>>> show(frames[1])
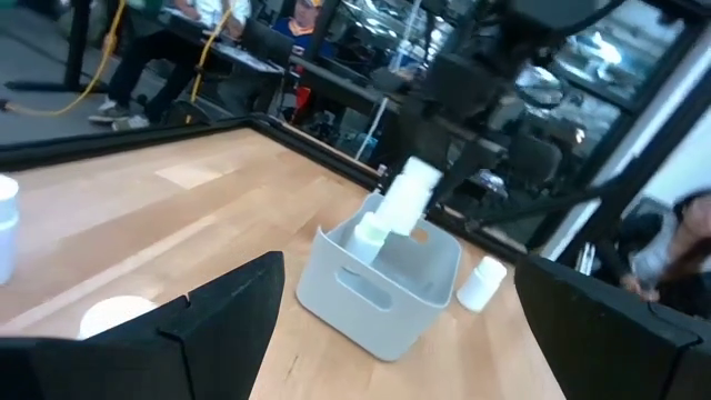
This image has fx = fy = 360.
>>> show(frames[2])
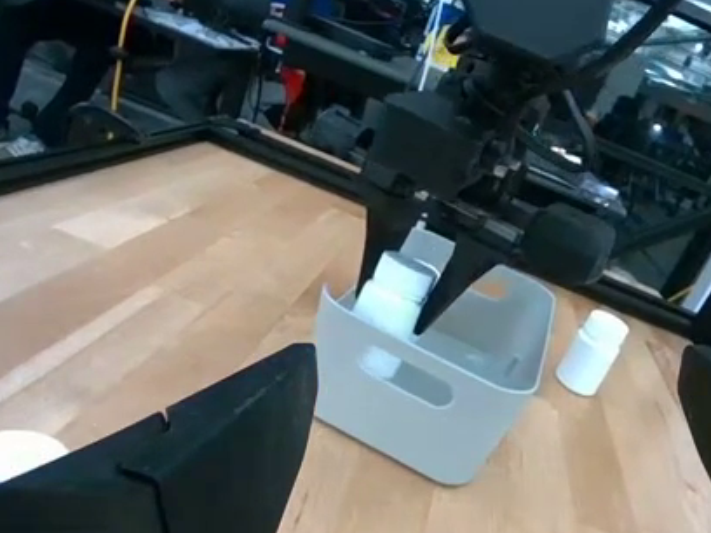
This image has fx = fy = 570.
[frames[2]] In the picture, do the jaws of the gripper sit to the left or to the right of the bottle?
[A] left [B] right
A
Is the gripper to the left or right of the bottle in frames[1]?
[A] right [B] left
B
